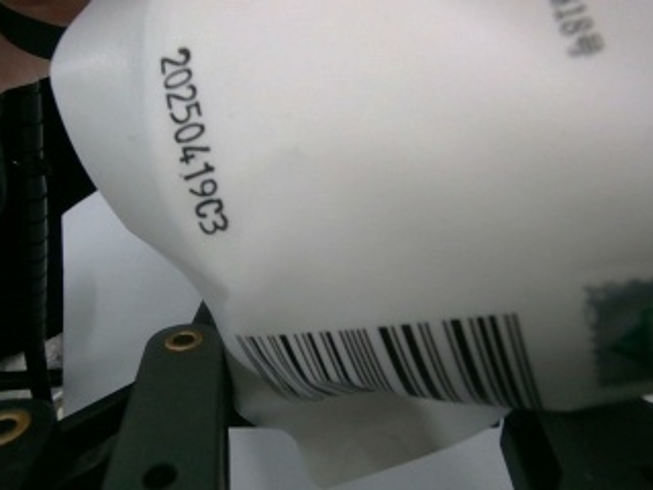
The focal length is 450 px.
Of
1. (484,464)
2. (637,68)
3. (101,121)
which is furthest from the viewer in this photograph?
(484,464)

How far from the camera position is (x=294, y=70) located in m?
0.056

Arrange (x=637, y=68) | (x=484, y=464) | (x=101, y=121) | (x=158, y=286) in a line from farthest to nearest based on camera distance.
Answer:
(x=158, y=286) → (x=484, y=464) → (x=101, y=121) → (x=637, y=68)

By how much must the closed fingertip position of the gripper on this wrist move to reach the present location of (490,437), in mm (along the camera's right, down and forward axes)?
(49, 56, 33)

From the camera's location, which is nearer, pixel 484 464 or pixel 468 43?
pixel 468 43

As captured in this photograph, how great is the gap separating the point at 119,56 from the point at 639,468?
3.45 inches

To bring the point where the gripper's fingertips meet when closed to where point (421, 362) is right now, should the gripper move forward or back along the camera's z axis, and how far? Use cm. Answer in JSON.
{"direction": "back", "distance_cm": 5.3}

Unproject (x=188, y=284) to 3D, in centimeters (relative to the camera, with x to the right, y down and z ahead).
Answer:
(-8.2, 2.4, 26.1)

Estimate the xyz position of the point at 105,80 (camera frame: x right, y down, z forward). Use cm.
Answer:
(-3.3, -2.4, 6.4)

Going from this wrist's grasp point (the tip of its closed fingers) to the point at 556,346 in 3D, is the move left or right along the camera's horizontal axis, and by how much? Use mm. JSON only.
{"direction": "right", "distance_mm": 23}

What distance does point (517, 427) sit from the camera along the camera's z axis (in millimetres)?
66

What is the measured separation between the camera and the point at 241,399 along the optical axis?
81 millimetres

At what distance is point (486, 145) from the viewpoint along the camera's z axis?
5.0 centimetres

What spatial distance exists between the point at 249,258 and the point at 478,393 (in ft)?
0.120

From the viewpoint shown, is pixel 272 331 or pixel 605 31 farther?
pixel 272 331

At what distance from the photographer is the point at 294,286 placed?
0.205ft

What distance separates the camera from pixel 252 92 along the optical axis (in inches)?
2.27

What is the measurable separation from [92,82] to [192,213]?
25 millimetres

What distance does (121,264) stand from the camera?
30.5cm

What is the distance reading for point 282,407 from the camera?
8.2 cm

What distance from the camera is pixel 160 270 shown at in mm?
282

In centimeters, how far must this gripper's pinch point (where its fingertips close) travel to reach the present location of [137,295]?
20.4

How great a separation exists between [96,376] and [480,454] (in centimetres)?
19.9

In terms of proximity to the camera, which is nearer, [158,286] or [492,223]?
[492,223]

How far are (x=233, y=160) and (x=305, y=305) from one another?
0.88 inches

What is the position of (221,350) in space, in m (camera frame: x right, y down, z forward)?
(-0.019, 0.019, 0.079)

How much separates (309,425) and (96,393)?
19.0 cm
